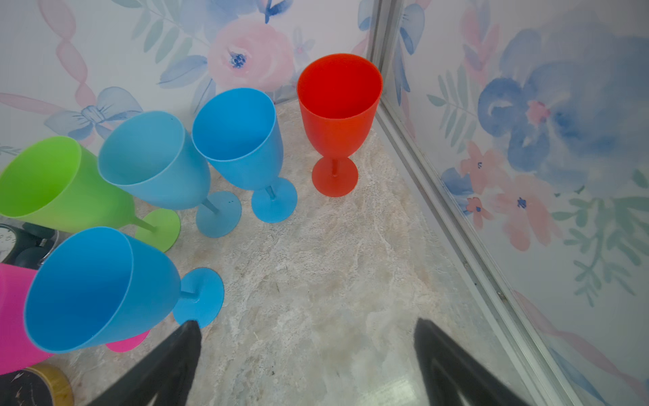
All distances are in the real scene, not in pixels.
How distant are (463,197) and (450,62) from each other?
189 millimetres

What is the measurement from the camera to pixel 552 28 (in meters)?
0.197

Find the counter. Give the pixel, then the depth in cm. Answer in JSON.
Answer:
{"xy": [316, 263], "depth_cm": 32.3}

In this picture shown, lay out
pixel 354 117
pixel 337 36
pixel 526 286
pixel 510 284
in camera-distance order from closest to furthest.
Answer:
pixel 354 117
pixel 526 286
pixel 510 284
pixel 337 36

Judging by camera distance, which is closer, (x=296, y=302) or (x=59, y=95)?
(x=296, y=302)

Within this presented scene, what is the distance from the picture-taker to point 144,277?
180mm

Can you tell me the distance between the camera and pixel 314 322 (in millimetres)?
295

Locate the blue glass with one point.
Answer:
(98, 288)

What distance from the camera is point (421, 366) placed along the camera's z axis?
8.6 centimetres

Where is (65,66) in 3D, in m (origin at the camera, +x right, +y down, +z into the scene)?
(-0.334, -0.177, 0.314)

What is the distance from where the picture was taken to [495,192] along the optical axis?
304 mm

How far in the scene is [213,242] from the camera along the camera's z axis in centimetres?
35.0

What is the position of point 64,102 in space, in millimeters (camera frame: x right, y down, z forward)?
(-373, -145, 348)

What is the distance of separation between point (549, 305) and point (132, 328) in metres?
0.447

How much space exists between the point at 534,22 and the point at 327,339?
1.222ft

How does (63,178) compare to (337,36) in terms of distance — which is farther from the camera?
(337,36)

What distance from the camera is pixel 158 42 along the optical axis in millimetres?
326

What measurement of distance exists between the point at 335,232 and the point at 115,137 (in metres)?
0.278

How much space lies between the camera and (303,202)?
36.1 centimetres
